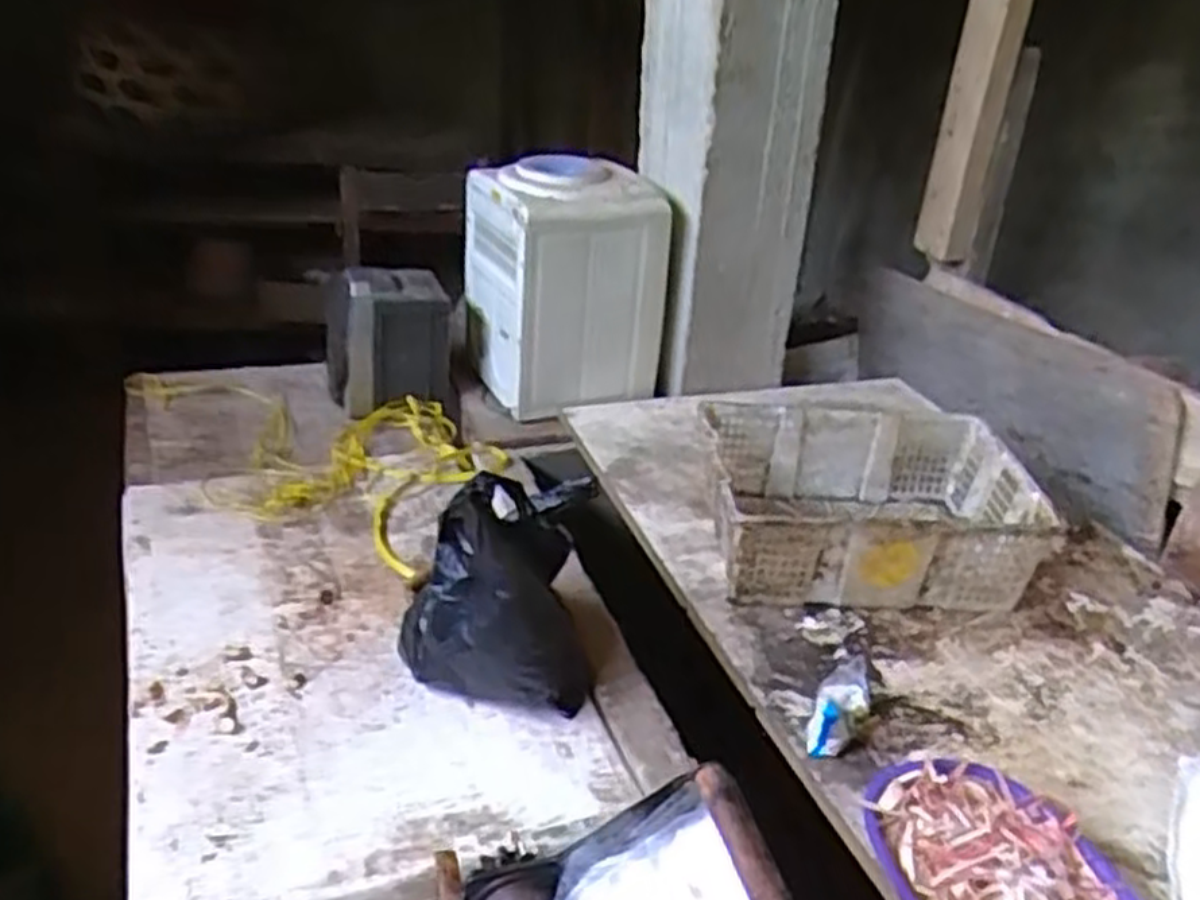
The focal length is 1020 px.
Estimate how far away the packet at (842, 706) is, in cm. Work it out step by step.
Endpoints: (859, 654), (827, 758)
True span ≈ 13.1 cm
Span in pixels = √((859 − 827)² + (758 − 654)²) = 109 px
Distance from the camera = focal length × true span / span in pixels = 1020 × 13.1 / 109 = 122.6 cm
